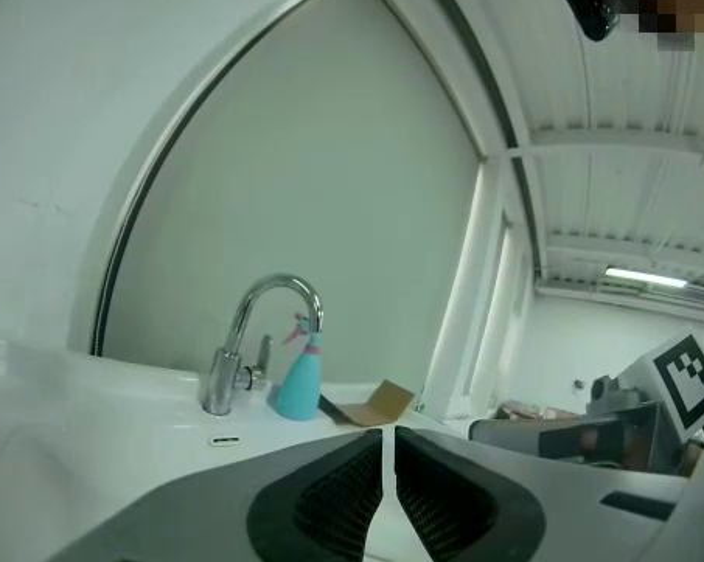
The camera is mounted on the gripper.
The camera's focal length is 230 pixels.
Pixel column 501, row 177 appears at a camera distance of 5.3 ft.
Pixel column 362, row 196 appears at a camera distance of 2.9 ft.
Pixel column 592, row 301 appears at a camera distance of 9.8 ft.
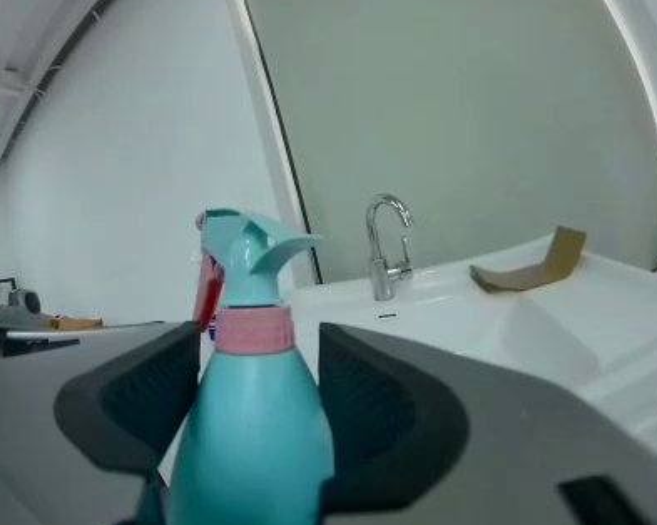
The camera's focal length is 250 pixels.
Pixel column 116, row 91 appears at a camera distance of 2.6 ft.
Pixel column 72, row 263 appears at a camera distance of 3.7 ft.
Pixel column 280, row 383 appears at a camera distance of 0.3 ft.
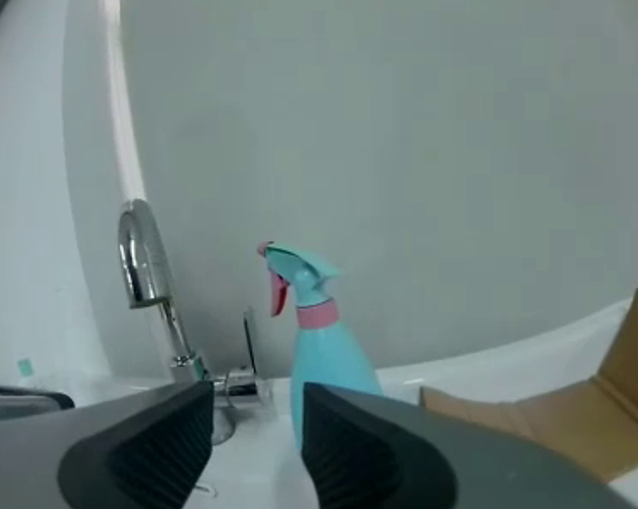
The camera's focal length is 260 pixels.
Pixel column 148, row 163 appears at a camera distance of 1.7 ft.
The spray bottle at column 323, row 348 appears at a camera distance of 0.6 ft.
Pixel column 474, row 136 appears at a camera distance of 1.4 ft.
